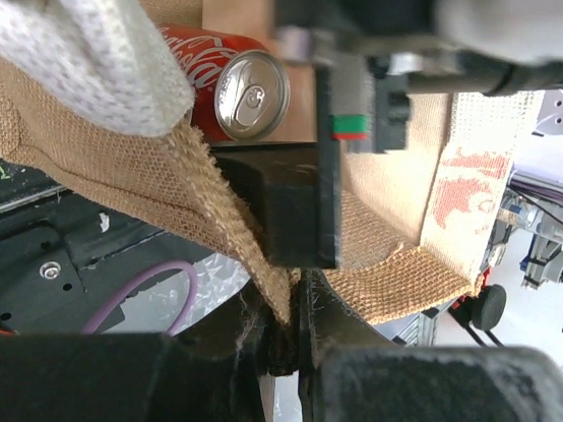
With fake shallow focus locked on the nearest part of the scene, which of the white handle @ column 76, row 40 or the red cola can @ column 229, row 81 would look crisper?
[A] the red cola can
[B] the white handle
-> B
Raising the minimum range of a depth filter until one of the red cola can @ column 229, row 81 or the white handle @ column 76, row 40 is dropped, which goes first?
[A] the red cola can
[B] the white handle
-> B
What sign is the white handle @ column 76, row 40's horizontal offset from centre if leftward counts as positive, negative or positive?
[A] positive
[B] negative
-> A
